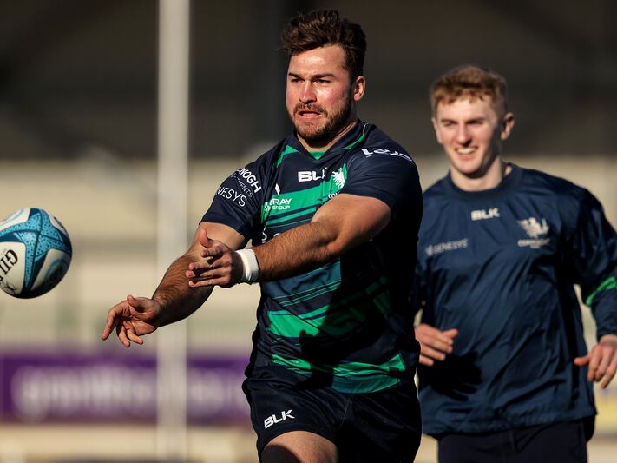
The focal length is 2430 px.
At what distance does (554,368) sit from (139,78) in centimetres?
3133

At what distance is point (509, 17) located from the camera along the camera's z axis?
40.8 m

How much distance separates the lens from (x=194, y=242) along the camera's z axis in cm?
927

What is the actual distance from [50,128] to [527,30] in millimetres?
8546

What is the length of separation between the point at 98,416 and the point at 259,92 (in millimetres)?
11542

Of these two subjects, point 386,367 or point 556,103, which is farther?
point 556,103

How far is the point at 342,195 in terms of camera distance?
28.7 ft

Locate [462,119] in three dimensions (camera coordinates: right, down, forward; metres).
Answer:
(0.74, -0.54, 11.73)

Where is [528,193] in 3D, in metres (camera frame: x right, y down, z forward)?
(1.05, -0.18, 11.65)

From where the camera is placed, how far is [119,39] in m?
42.2

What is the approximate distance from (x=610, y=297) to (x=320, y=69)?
8.42 feet

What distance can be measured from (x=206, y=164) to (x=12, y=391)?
40.2ft

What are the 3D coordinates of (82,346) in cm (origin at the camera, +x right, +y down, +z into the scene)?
(-326, 165, 3503)

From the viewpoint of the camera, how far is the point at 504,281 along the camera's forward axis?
444 inches

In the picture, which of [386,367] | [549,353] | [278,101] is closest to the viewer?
[386,367]

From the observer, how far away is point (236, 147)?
42.1 metres

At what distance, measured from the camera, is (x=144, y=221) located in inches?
1667

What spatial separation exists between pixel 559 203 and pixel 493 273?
1.58ft

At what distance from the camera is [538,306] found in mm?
11212

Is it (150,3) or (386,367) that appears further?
(150,3)

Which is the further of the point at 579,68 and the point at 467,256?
the point at 579,68

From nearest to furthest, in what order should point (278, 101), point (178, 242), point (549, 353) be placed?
1. point (549, 353)
2. point (178, 242)
3. point (278, 101)

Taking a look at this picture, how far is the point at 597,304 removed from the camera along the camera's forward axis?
1148 centimetres
